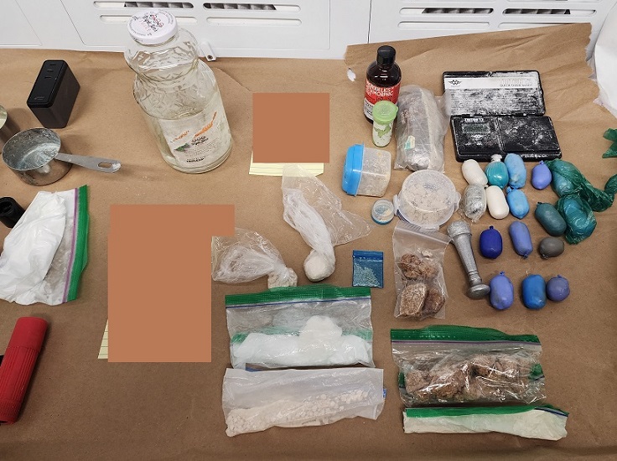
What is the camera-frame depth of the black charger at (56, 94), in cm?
67.2
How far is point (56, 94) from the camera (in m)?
0.656
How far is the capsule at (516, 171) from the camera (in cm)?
57.0
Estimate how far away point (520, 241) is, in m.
0.486
